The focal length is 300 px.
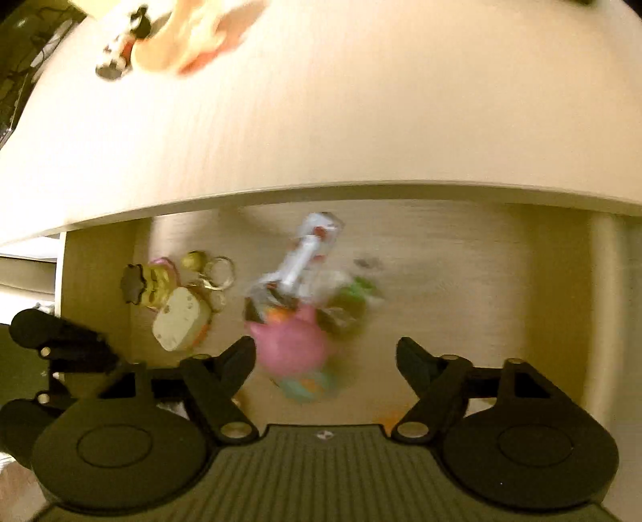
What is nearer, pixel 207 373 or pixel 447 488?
pixel 447 488

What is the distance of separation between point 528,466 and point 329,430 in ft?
0.140

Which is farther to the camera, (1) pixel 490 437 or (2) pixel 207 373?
(2) pixel 207 373

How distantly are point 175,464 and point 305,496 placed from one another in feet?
0.081

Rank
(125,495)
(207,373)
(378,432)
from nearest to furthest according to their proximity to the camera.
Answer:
(125,495)
(378,432)
(207,373)

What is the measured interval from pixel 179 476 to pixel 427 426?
0.170 ft

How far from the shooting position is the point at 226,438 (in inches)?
2.10

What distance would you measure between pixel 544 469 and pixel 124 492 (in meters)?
0.076

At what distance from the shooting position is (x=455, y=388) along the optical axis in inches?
2.87

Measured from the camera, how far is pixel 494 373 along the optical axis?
80 mm

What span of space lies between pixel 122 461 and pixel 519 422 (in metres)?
0.084

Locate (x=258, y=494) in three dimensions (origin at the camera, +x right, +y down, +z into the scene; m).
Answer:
(-0.011, 0.036, 0.039)

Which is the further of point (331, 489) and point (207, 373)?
point (207, 373)

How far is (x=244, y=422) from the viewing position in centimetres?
6.0

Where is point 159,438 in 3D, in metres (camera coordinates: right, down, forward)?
(-0.035, 0.033, 0.048)

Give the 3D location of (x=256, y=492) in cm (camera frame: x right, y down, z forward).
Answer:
(-1.2, 3.6, 3.9)

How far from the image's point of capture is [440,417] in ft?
0.198

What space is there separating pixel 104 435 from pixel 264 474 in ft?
0.119

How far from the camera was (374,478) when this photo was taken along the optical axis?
44mm

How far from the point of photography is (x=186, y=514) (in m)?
0.032

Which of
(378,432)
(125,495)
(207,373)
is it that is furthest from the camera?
(207,373)

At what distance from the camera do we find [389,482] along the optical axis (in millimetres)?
42

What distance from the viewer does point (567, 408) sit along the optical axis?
2.03 inches
